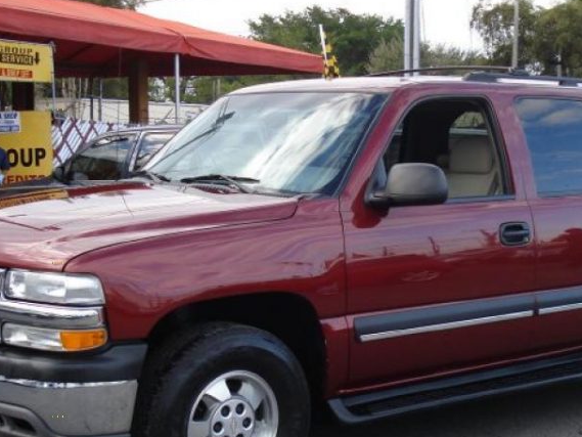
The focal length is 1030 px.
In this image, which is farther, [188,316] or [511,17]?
[511,17]

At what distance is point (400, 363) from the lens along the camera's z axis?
192 inches

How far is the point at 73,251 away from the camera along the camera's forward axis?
4.00 meters

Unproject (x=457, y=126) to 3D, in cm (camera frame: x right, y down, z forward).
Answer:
(92, -51, 572)

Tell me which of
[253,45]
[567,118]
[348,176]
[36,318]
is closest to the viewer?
[36,318]

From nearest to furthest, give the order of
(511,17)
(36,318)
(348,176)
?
(36,318), (348,176), (511,17)

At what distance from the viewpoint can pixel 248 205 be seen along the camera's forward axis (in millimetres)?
4585

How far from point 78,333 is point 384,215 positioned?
1565 mm

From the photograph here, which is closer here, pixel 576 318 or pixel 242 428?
pixel 242 428

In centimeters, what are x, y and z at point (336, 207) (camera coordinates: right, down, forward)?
(20, -5, 466)

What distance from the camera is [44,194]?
511 centimetres

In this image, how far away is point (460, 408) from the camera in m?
6.17

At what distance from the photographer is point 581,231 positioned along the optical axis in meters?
5.55

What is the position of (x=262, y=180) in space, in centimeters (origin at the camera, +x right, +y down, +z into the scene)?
(-14, -18, 502)

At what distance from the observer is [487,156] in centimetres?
555

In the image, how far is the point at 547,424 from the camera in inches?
232

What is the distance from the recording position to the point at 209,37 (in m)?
20.2

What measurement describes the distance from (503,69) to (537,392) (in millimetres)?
2085

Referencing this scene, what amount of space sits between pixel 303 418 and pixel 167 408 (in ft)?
2.34

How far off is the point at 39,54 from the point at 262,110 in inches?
416

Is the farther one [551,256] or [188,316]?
[551,256]

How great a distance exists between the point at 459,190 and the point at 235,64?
1758cm

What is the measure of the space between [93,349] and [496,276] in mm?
2151
